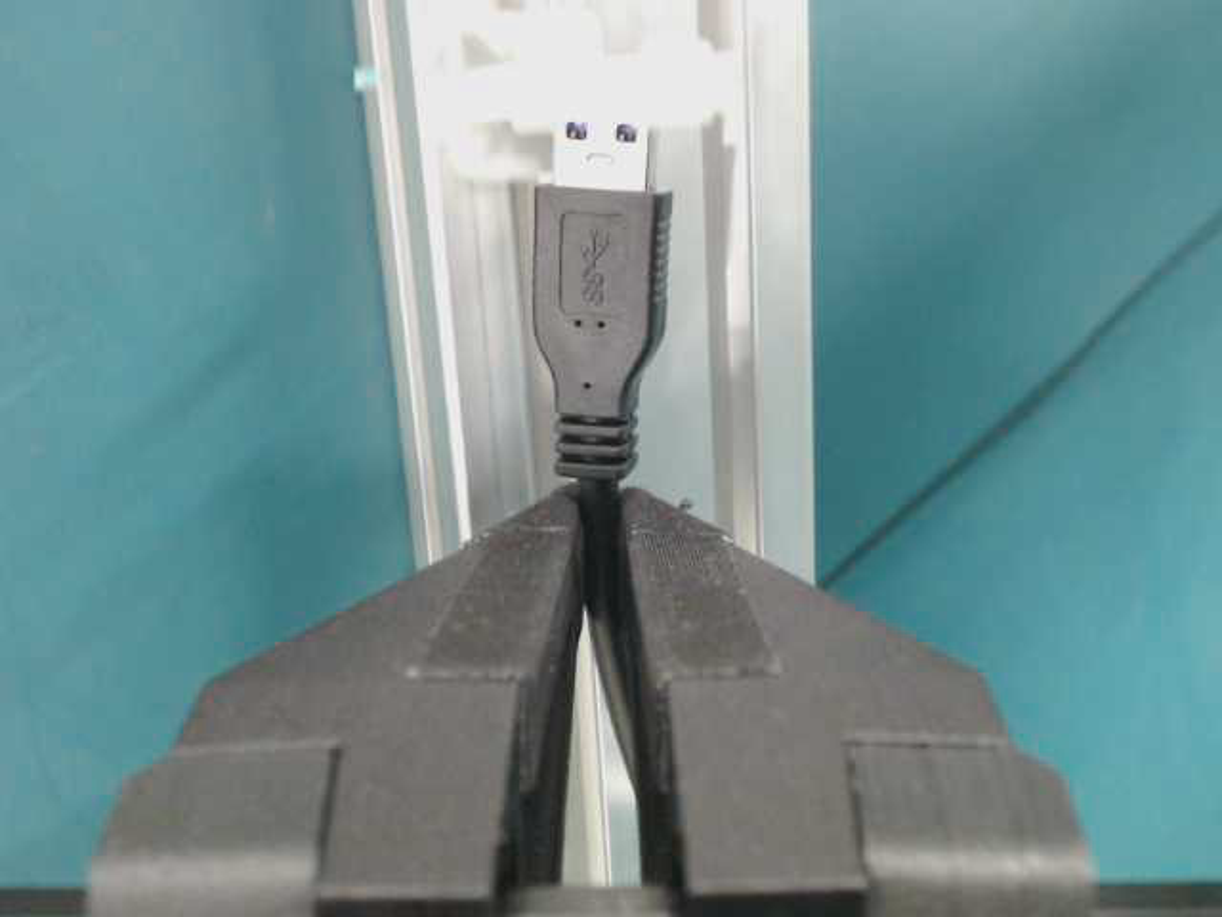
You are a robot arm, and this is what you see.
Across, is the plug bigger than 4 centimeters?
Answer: No
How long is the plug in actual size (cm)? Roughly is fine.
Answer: My estimate is 4 centimeters.
